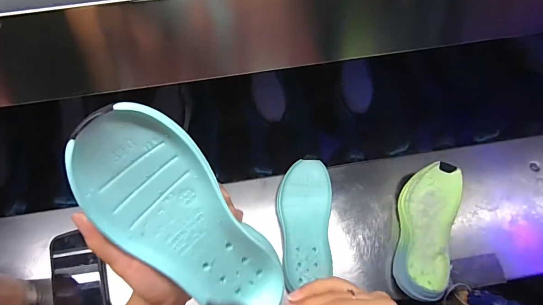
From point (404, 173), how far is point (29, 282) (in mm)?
676

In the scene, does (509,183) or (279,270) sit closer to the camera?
(279,270)

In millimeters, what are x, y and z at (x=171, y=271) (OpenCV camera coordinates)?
(-80, 95, 264)

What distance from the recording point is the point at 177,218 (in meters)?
0.259

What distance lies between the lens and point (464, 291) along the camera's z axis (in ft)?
1.832

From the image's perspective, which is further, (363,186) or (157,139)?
(363,186)

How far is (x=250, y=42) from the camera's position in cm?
65.3

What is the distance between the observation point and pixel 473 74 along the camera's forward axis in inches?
28.58

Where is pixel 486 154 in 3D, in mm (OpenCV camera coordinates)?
(405, 5, 677)

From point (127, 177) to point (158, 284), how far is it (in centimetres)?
9.2

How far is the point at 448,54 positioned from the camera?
2.327ft

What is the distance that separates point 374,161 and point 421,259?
0.194 metres

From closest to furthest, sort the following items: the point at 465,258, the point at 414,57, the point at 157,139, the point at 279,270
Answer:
the point at 157,139, the point at 279,270, the point at 465,258, the point at 414,57

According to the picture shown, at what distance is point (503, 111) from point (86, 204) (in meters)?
0.805

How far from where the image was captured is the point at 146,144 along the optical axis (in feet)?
0.751

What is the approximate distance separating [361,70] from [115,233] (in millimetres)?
628

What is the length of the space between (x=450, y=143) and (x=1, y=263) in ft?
2.899

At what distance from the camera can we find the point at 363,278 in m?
0.564

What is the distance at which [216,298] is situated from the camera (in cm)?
29.3

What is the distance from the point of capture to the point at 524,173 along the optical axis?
2.176ft

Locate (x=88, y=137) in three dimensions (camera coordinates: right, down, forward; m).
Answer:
(-0.111, -0.009, 0.199)

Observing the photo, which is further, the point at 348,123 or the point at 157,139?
the point at 348,123

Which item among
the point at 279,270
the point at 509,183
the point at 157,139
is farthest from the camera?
the point at 509,183
